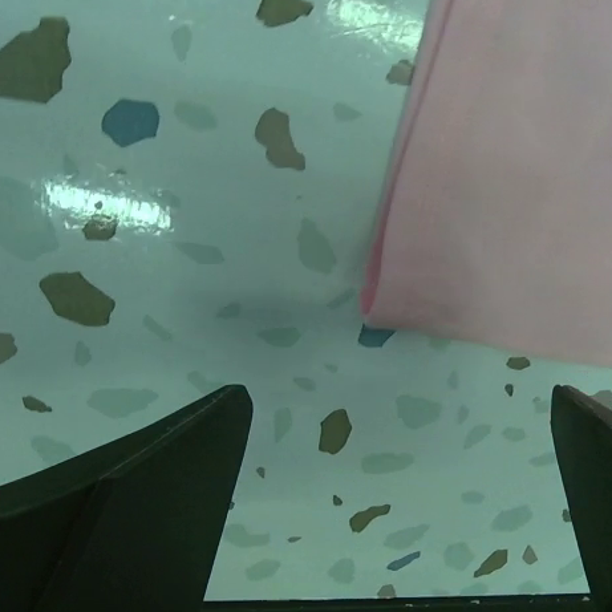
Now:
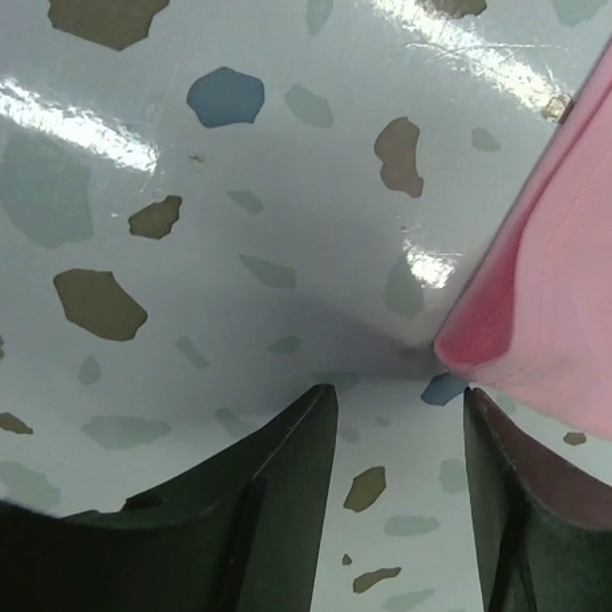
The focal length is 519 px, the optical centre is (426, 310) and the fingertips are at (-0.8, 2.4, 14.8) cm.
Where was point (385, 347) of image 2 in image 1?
[314, 301]
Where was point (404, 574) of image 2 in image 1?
[394, 510]
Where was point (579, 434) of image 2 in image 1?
[521, 358]
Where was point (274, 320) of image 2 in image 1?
[214, 291]
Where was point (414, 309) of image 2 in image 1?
[329, 265]
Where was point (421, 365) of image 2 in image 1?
[350, 313]
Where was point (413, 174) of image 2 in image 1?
[293, 152]
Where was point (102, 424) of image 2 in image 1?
[102, 396]
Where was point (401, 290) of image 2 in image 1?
[312, 250]
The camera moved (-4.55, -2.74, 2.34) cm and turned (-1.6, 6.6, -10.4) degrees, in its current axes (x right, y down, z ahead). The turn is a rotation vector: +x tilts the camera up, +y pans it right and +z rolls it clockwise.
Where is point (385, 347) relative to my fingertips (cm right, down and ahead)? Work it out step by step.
Match in image 1: (314, 301)
Lens distortion: small
Corrected for the turn = (314, 301) rotated by (1.6, -6.6, 10.4) degrees = (255, 260)
Shift in x = 255 - 385 = -130 px
Pixels from centre = 255 - 426 = -171 px
Depth = (focal length * move right - pixels from centre * move ahead) / shift = (519 * (-4.55) - (-171) * 2.34) / (-130) = (-2361.45 - (-400.14)) / (-130) = -1961.31 / (-130) = 15.1 cm
Right of the camera = (x - centre x) * depth / focal length = (385 - 426) * 15.1 / 519 = -1.2 cm
Down from the camera = (y - centre y) * depth / focal length = (347 - 310) * 15.1 / 519 = 1.1 cm
From the fingertips = (right, down, depth) - fingertips = (-1.2, 1.1, 15.1) - (-0.8, 2.4, 14.8) = (-0.4, -1.3, 0.3) cm
Would the fingertips close on that exact spot? maybe
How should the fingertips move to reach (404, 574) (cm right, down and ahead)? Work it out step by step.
Match in image 1: (394, 510)
Lens distortion: small
Corrected for the turn = (394, 510) rotated by (1.6, -6.6, 10.4) degrees = (299, 482)
Shift in x = 299 - 404 = -105 px
Pixels from centre = 299 - 426 = -127 px
Depth = (focal length * move right - pixels from centre * move ahead) / shift = (519 * (-4.55) - (-127) * 2.34) / (-105) = (-2361.45 - (-297.18)) / (-105) = -2064.27 / (-105) = 19.7 cm
Right of the camera = (x - centre x) * depth / focal length = (404 - 426) * 19.7 / 519 = -0.8 cm
Down from the camera = (y - centre y) * depth / focal length = (574 - 310) * 19.7 / 519 = 10.0 cm
From the fingertips = (right, down, depth) - fingertips = (-0.8, 10.0, 19.7) - (-0.8, 2.4, 14.8) = (0.0, 7.6, 4.9) cm
Would the fingertips close on that exact spot? no
